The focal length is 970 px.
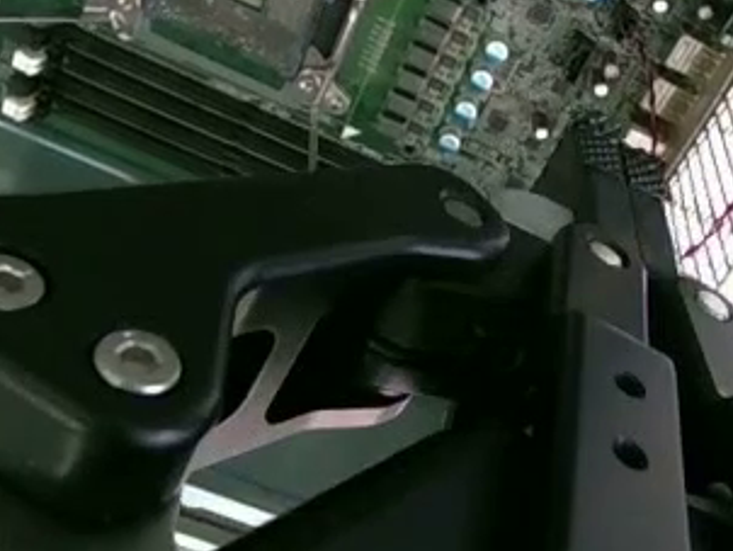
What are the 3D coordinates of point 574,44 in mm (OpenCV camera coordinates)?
(75, -84, 341)

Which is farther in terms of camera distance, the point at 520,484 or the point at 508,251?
the point at 508,251

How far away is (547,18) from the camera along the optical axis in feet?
1.111

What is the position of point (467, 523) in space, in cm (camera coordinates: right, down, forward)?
(0.8, 2.0, 7.7)

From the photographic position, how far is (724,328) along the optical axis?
11.4 centimetres

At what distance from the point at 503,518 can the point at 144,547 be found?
0.028 m

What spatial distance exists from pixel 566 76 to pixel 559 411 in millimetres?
276

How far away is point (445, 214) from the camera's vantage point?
0.360 feet

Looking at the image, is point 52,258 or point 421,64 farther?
point 421,64

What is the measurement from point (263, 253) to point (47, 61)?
12.09 inches

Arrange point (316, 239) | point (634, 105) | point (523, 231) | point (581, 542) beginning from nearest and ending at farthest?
point (581, 542) < point (316, 239) < point (523, 231) < point (634, 105)

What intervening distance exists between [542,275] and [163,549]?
5.6 centimetres

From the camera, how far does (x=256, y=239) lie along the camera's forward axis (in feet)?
0.309

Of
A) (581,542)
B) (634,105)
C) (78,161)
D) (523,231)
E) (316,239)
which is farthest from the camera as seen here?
(78,161)

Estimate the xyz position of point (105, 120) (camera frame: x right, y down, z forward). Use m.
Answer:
(-0.099, -0.060, 0.392)

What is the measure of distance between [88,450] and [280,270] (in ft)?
0.091

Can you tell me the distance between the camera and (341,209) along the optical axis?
4.08 inches

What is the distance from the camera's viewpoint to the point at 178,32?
367mm

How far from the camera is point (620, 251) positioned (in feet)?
0.397

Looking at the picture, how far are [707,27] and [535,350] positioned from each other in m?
0.263

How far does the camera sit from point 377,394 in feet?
0.367

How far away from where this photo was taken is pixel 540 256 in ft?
0.385

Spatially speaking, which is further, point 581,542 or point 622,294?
point 622,294
